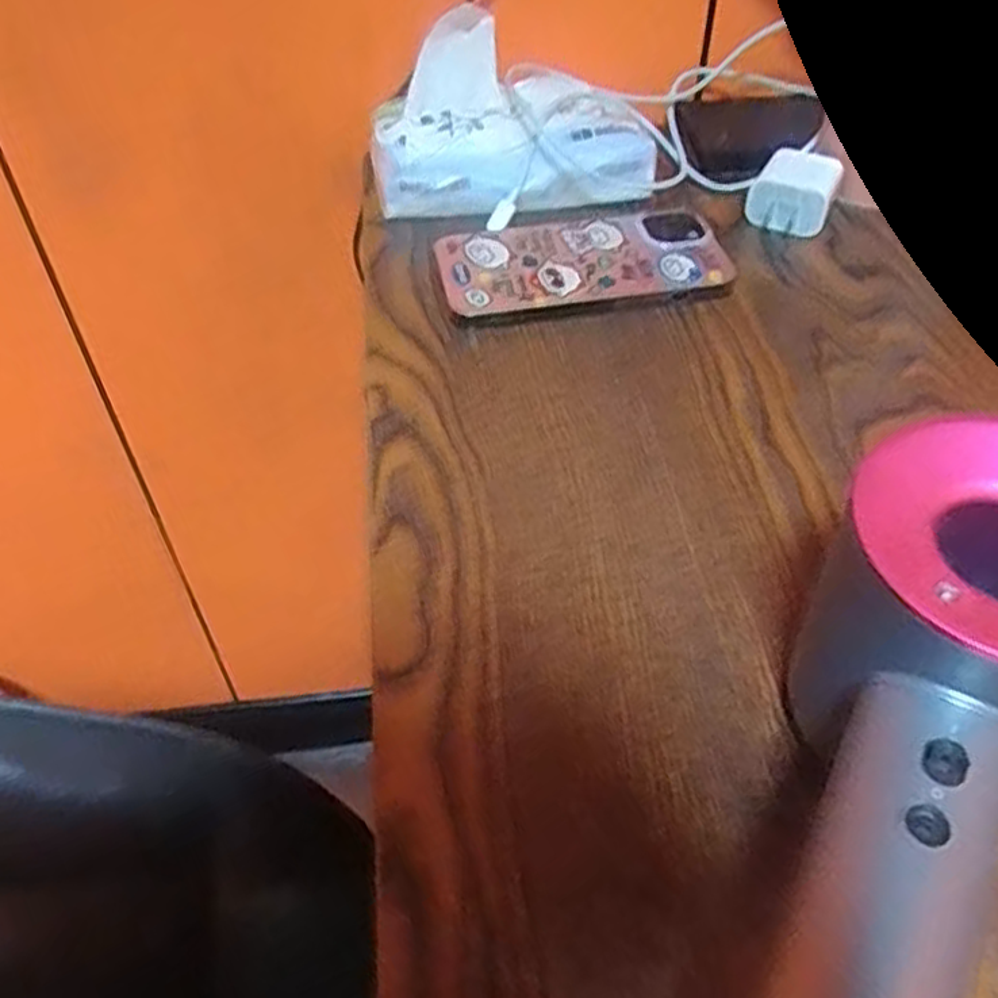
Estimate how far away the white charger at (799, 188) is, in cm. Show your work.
Edges: (809, 151), (778, 234)
True size across the line of sight ≈ 4.8 cm
Apparent size = √((809 - 778)² + (234 - 151)²) = 89 px
Focal length ≈ 890 px
Distance = focal length · true size / apparent size = 890 · 4.8 / 89 = 48.0 cm
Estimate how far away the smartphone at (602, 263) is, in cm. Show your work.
Edges: (440, 281), (721, 244)
True size across the line of sight ≈ 14.4 cm
Apparent size = √((721 - 440)² + (281 - 244)²) = 283 px
Distance = focal length · true size / apparent size = 890 · 14.4 / 283 = 45.3 cm
